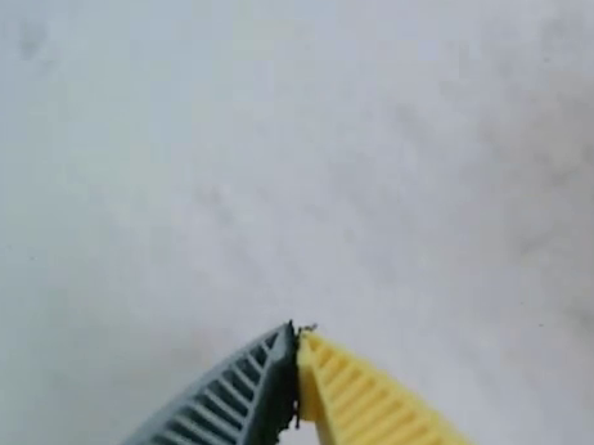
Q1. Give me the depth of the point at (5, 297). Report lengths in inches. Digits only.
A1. 10.1

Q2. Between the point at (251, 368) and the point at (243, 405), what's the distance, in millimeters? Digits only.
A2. 12

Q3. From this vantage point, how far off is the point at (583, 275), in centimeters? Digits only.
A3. 19.1

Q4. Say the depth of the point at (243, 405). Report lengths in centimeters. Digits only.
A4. 10.3

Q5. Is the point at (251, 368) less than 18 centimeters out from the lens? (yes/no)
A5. yes

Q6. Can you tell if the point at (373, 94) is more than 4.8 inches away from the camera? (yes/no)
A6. yes

